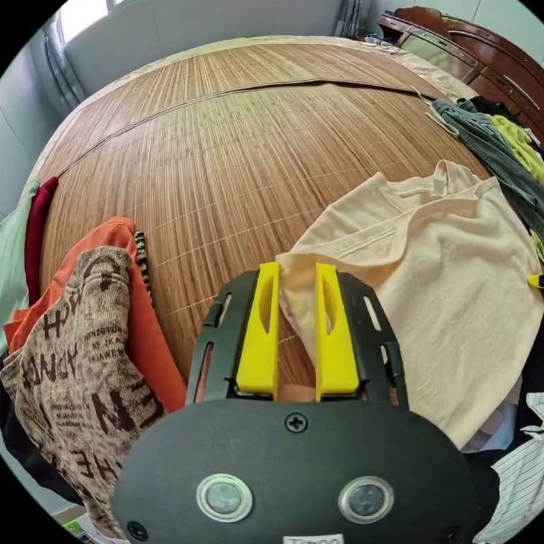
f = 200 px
**Question:** how far away is point (x=183, y=298) from the camera in this shot
A: 11.2cm
B: 5.5cm
C: 2.7cm
D: 22.6cm
**Answer:** D

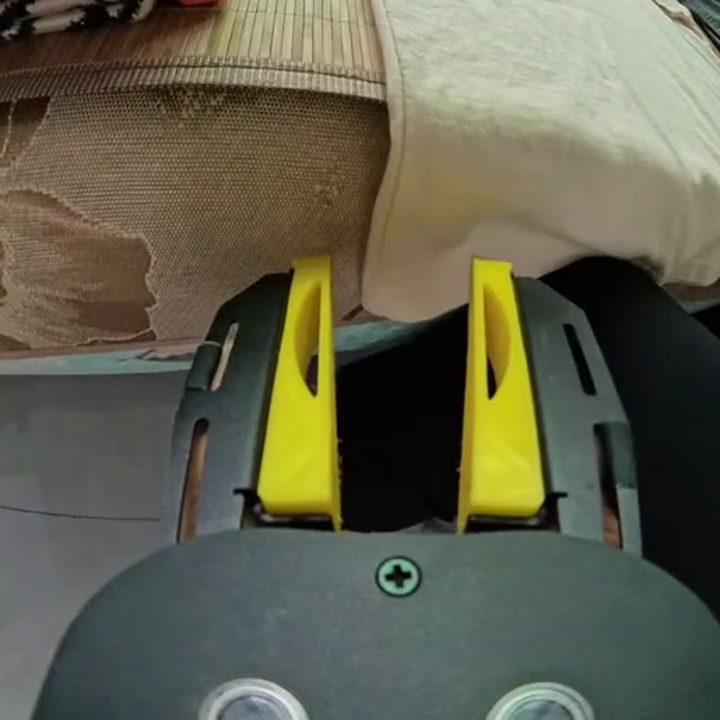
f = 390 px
**Question:** how far away is point (x=51, y=181) from the camera in this shot
A: 23.0cm
B: 12.5cm
**Answer:** B

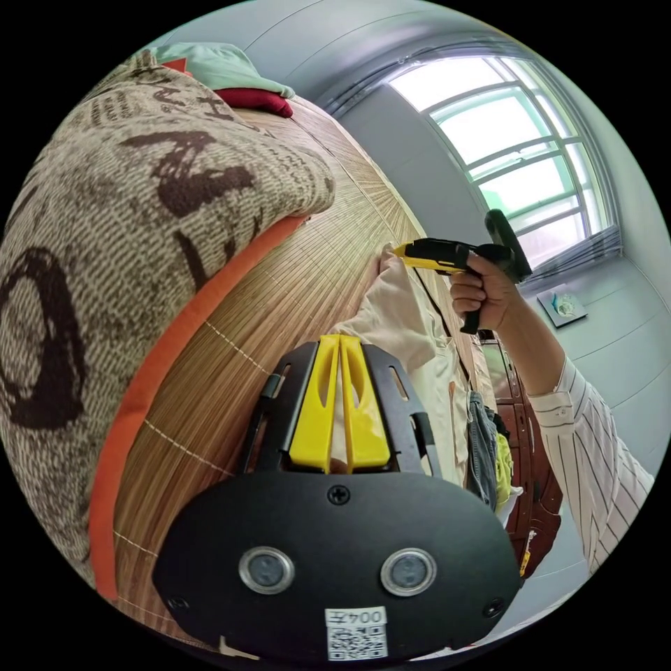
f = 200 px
**Question:** how far away is point (x=340, y=179) from the camera in this shot
A: 61.0cm
B: 40.4cm
C: 92.2cm
D: 26.7cm
**Answer:** B

